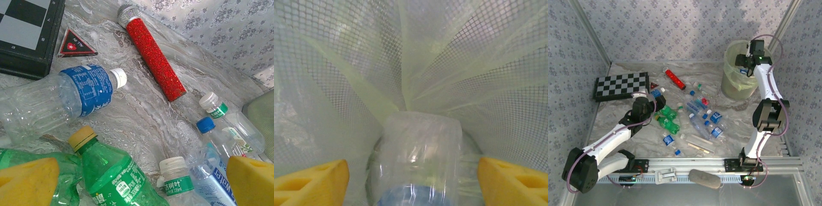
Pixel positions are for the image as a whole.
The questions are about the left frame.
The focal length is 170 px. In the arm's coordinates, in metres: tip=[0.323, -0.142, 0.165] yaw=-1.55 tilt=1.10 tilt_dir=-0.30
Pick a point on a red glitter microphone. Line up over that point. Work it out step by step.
Red glitter microphone: pixel (152, 51)
Spot straight below the gripper: (85, 185)
Offset right in the picture ≈ 0.090 m
Offset up in the picture ≈ 0.247 m
Picture right, in the arm's axes = (cos(yaw), sin(yaw)) = (cos(-1.55), sin(-1.55)) = (0.021, -1.000)
Picture up, in the arm's axes = (-sin(yaw), cos(yaw)) = (1.000, 0.021)
Move = offset right * picture right + offset up * picture up = 0.090 * (0.021, -1.000) + 0.247 * (1.000, 0.021) = (0.249, -0.085) m
Target = tip + move = (0.323, -0.142) + (0.249, -0.085) = (0.572, -0.227) m
Length of the move = sqrt(0.249^2 + (-0.085)^2) = 0.263 m
Lined up to begin with (within 0.02 m)? 0.263 >= 0.02, so no
